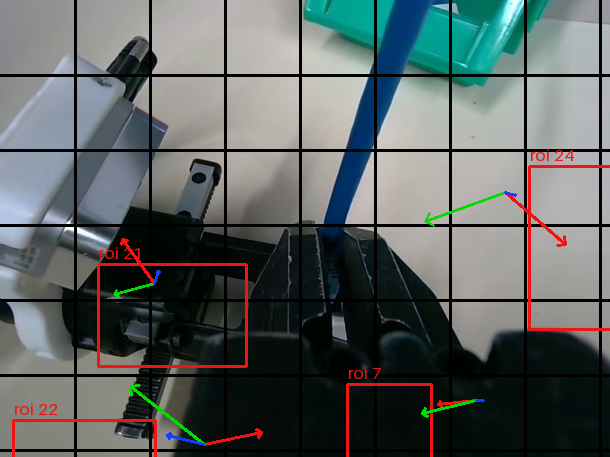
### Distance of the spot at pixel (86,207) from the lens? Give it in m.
Around 0.088 m

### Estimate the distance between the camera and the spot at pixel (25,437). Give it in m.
Around 0.160 m

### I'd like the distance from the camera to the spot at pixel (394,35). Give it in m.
Around 0.066 m

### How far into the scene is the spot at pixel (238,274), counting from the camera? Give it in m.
Around 0.175 m

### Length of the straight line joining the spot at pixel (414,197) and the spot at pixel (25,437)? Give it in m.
Around 0.209 m

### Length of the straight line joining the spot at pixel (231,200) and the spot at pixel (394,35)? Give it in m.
Around 0.152 m

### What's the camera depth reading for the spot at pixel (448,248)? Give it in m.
Around 0.177 m

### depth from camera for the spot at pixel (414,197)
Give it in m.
Around 0.193 m

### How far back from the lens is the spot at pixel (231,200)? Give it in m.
Around 0.207 m

